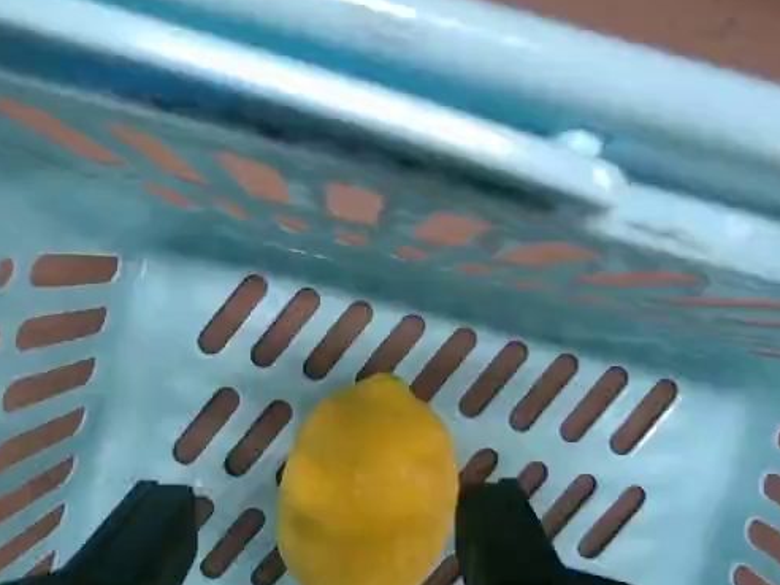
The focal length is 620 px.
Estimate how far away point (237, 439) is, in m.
0.252
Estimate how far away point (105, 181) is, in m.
0.168
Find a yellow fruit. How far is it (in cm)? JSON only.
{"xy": [365, 493], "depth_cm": 19.5}
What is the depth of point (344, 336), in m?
0.250
